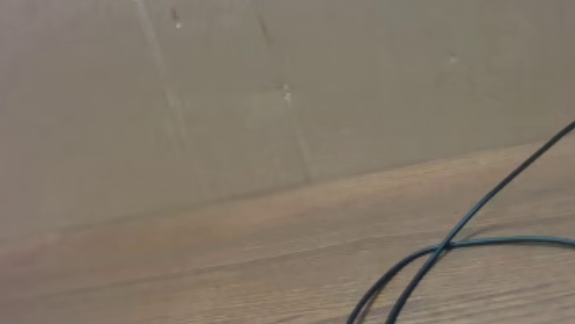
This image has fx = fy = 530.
Give me the range from the camera to point (x=31, y=220). [millimeters] 798
At what distance from the camera does point (x=561, y=5) appear in millimeters? 526
In this picture, how far from the camera is point (x=436, y=41) in millimeters? 570
Tell me how far into the scene point (x=66, y=110) sits, measured from the camera. [millimeters] 710
Is the camera more than 800 mm away from point (x=206, y=323)? Answer yes or no. No
Q: distance between point (x=66, y=110) and point (x=206, y=323) in millimeters? 384
